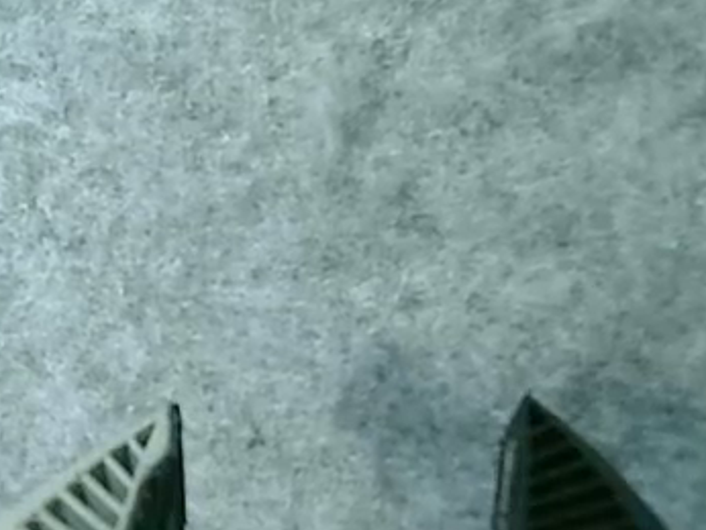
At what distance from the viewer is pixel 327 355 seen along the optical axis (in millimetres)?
148

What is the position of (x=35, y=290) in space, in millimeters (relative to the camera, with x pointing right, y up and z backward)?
(-60, -5, -171)

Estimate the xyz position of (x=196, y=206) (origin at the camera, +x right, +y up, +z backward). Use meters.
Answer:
(-0.027, 0.010, -0.159)

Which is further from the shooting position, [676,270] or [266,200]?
[266,200]

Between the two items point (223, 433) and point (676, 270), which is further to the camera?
point (223, 433)

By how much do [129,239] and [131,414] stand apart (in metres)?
0.03

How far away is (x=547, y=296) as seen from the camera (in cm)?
13.6

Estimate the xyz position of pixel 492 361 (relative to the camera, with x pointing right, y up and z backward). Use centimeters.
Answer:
(2.0, -1.4, -13.8)

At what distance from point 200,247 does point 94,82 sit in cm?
4.0

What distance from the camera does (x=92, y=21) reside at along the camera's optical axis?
0.17 meters

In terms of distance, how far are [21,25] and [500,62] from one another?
9.5cm

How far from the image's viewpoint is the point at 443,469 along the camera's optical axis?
0.456 ft

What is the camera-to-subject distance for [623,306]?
0.13 meters

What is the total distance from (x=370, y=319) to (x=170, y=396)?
0.129 ft

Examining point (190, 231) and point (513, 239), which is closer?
point (513, 239)

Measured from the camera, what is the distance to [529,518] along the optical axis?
0.333 feet

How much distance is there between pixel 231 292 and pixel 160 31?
0.05m

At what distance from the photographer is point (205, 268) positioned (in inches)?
6.19

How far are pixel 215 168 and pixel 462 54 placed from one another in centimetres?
4.5

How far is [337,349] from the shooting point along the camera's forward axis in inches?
5.79

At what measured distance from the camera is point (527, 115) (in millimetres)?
140
